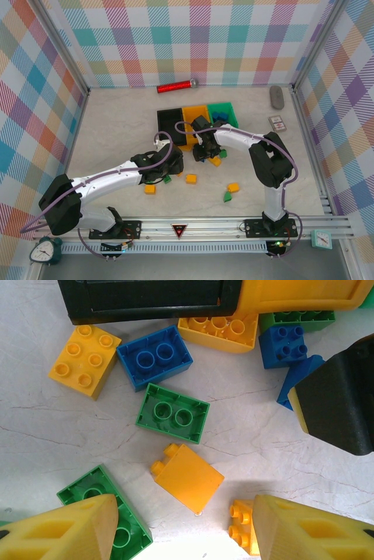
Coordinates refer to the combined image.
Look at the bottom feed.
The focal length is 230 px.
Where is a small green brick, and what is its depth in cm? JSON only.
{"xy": [173, 413], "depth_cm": 17.7}
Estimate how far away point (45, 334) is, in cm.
17.4
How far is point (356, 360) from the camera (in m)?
0.116
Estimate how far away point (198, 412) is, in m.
0.179
